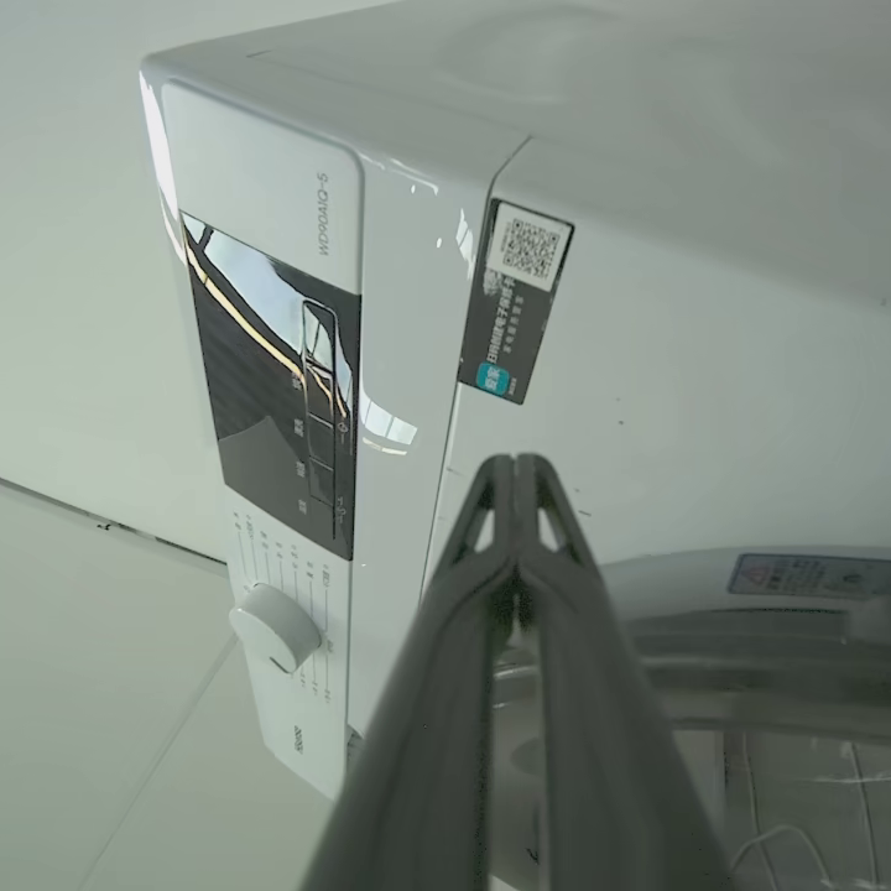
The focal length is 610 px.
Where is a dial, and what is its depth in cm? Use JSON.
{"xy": [274, 625], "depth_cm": 36.1}
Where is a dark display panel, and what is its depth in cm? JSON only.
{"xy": [271, 371], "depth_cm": 26.3}
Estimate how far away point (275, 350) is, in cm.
25.5
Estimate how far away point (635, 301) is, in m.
0.188
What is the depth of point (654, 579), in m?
0.252
